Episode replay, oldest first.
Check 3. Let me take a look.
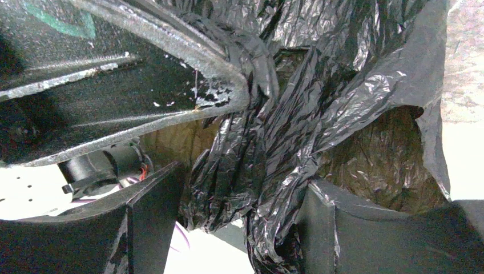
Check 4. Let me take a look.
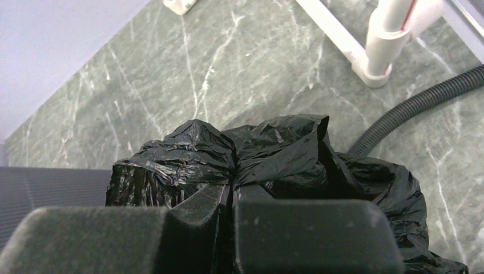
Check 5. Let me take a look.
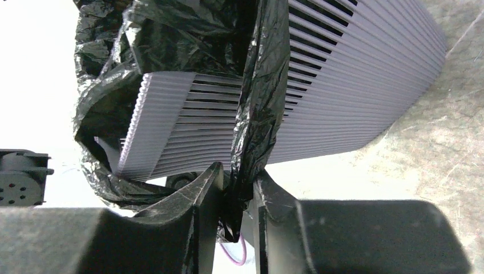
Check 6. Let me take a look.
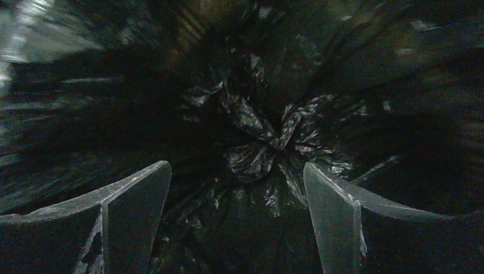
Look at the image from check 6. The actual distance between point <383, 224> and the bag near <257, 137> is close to 0.256 metres.
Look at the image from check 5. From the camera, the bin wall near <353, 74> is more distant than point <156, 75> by 0.077 metres.
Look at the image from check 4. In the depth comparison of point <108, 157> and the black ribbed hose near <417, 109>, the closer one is the black ribbed hose near <417, 109>.
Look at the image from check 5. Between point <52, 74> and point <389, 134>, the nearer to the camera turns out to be point <389, 134>.
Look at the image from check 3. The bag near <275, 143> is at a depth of 0.112 metres.
